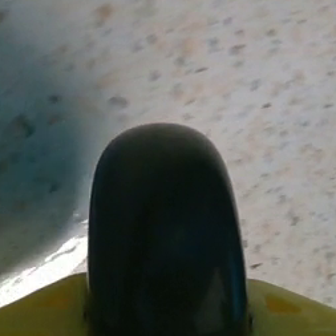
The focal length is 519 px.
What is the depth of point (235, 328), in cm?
6.0
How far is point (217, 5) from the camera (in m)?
0.129
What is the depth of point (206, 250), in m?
0.062
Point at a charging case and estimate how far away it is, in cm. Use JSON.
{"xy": [166, 279], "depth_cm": 5.9}
